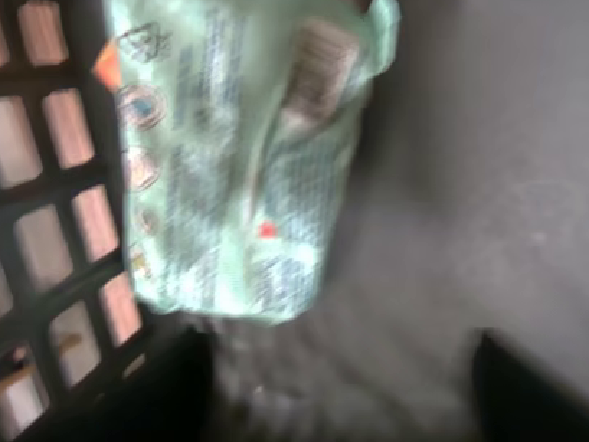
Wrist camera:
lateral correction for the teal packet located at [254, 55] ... left
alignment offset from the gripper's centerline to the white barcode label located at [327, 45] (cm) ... left: 0.2 and up: 5.1
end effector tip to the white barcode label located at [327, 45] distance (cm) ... 7.4
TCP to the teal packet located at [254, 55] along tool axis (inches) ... 2.1
